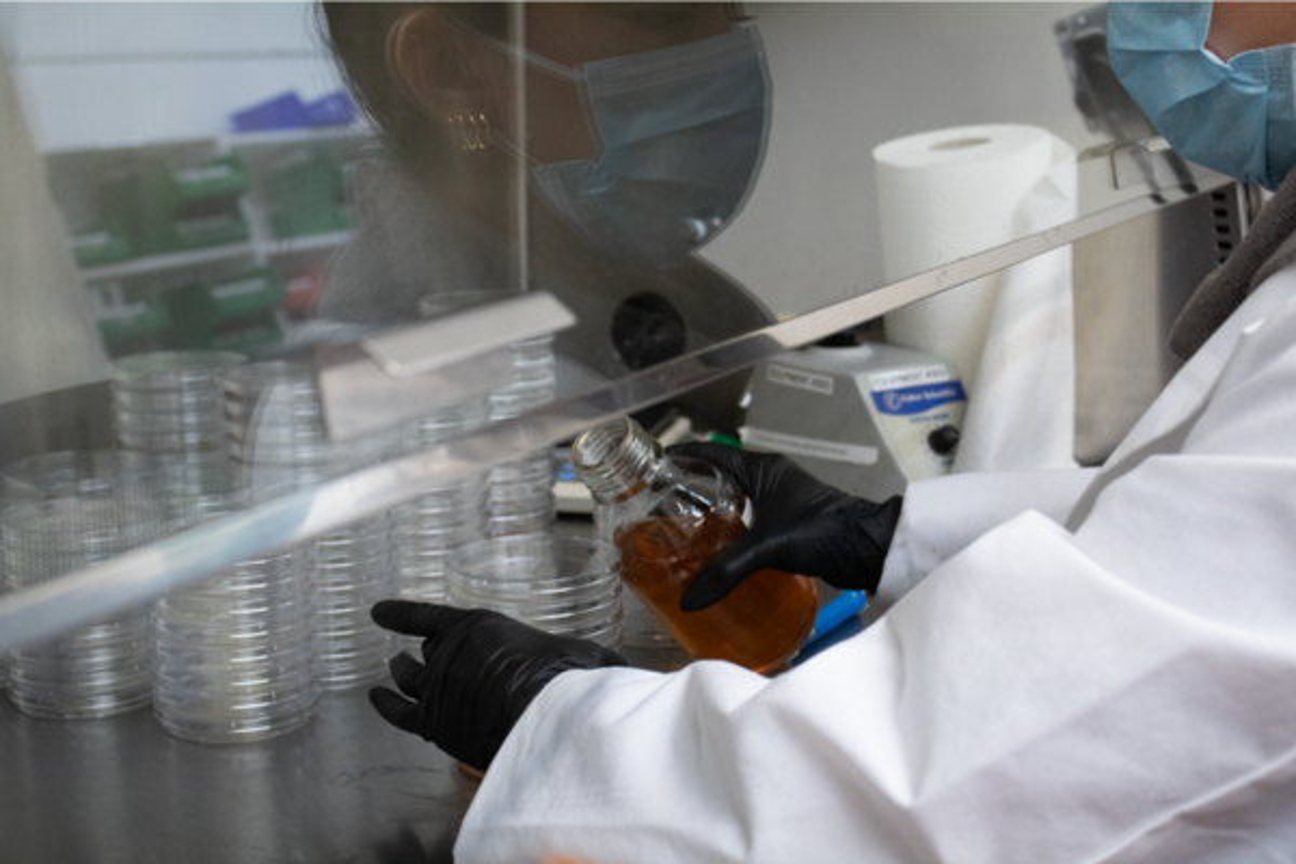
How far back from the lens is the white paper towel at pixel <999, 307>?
1.221 m from the camera.
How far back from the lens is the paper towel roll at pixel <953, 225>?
1.038 m from the camera.
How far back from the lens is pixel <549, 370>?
0.781 m from the camera.
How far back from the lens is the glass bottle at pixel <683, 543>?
1.000 m from the camera.
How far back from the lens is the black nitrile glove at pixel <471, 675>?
0.871 m from the camera.
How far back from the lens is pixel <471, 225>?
0.820 m from the camera.
